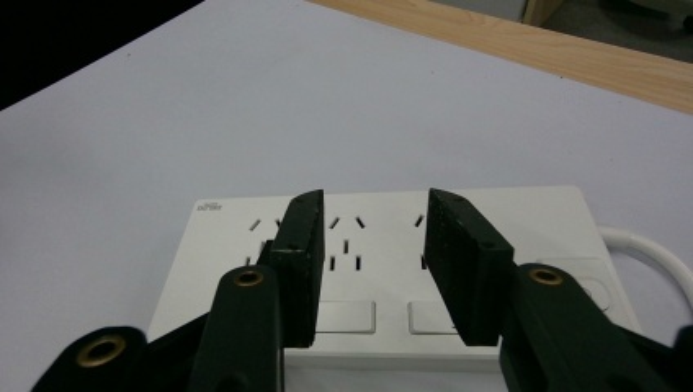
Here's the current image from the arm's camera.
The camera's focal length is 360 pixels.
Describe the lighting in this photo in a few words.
Dim, with dark shadowed areas.

Which is nearer in depth, point x=610, y=312 or point x=232, y=265?
point x=610, y=312

Find the distance between the power strip at x=221, y=245 and point x=244, y=26.
11.4 inches

Point x=272, y=221 and point x=164, y=89: which one is nearer to the camera?
point x=272, y=221

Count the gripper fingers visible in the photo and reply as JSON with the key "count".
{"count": 2}

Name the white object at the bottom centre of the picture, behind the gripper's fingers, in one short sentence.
It is a white power strip with several sockets.

What's the distance from my viewpoint to the power strip at x=221, y=245?
7.4 inches

